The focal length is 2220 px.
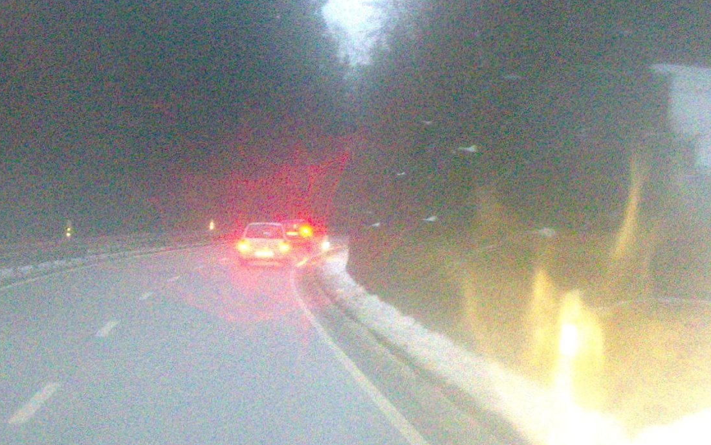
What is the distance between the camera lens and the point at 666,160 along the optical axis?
1999 cm

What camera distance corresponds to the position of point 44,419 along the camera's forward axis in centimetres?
1686

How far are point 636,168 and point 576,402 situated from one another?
5612mm

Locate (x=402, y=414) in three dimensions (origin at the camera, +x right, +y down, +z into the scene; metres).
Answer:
(0.38, 1.55, 18.06)

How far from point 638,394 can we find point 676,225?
1.82 m

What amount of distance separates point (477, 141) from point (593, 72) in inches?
429

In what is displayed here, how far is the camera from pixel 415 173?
145 ft

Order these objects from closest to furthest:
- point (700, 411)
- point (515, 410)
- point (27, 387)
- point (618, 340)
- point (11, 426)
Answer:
point (700, 411)
point (618, 340)
point (11, 426)
point (515, 410)
point (27, 387)

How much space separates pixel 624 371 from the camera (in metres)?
14.7

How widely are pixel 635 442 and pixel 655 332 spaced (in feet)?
2.52

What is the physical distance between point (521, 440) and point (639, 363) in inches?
48.2

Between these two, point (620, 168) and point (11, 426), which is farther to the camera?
point (620, 168)

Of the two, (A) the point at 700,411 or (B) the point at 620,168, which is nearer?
(A) the point at 700,411

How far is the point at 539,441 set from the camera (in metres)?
14.9

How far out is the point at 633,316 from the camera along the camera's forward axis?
48.9 ft

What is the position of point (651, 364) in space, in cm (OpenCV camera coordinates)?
(194, 92, 1459)

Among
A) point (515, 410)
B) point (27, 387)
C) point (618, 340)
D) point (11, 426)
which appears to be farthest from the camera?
point (27, 387)

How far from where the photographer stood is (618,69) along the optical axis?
2607 cm

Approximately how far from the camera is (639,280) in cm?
1742

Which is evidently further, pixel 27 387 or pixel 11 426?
pixel 27 387

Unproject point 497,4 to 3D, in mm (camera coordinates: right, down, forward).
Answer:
(3417, -5199, 53626)

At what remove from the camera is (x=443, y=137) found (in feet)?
141

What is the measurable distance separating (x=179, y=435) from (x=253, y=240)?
171ft
